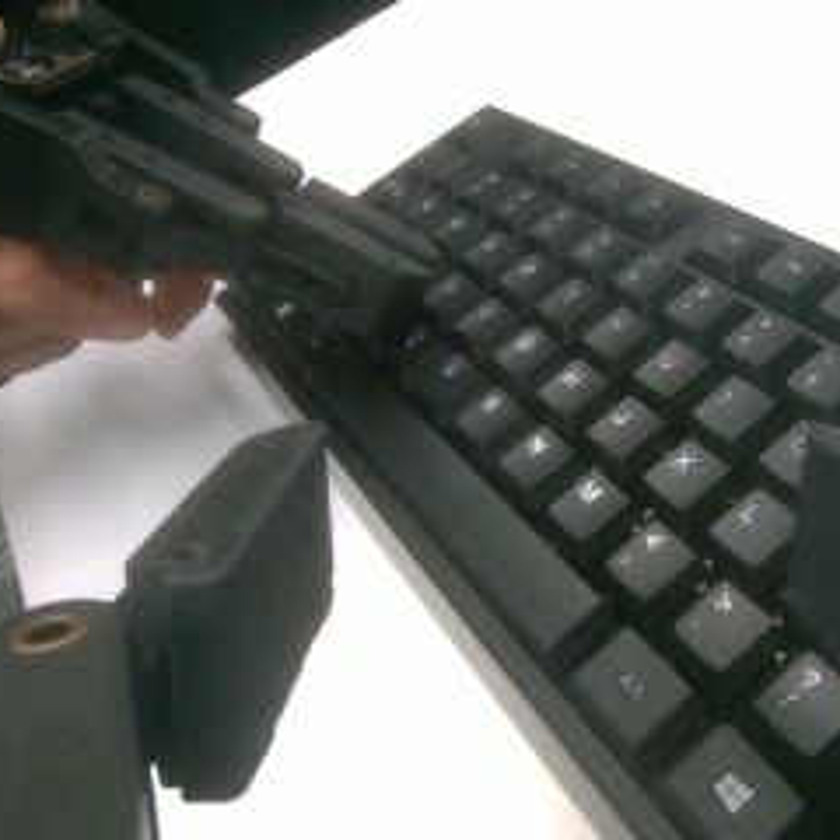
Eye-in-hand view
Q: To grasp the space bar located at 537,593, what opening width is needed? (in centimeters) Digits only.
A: 1.7
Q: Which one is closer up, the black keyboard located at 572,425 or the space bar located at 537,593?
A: space bar
